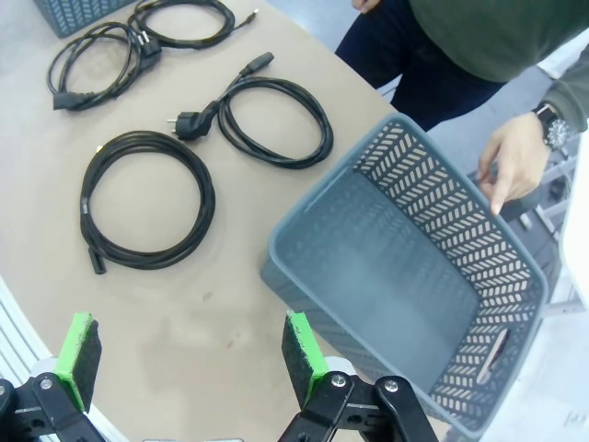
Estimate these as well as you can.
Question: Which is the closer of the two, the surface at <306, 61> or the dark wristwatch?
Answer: The dark wristwatch is the nearer one.

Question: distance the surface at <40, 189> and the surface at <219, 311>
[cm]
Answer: It's about 28.6cm.

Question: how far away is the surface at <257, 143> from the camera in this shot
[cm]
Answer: I'd estimate 42.0cm.

